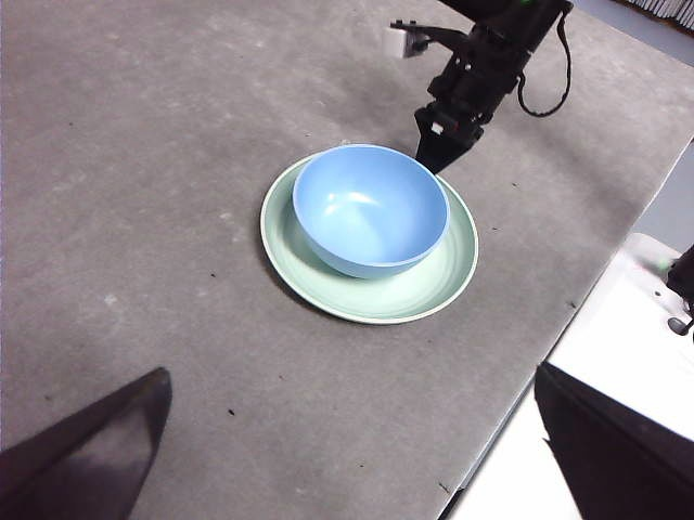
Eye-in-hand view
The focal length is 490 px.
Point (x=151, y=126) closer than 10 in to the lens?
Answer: Nope
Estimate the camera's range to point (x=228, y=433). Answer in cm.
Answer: 34.3 cm
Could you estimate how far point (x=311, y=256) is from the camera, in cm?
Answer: 44.3 cm
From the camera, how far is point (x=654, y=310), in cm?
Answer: 47.7 cm
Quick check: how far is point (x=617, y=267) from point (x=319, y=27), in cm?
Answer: 50.5 cm
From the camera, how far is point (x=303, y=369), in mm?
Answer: 380 mm
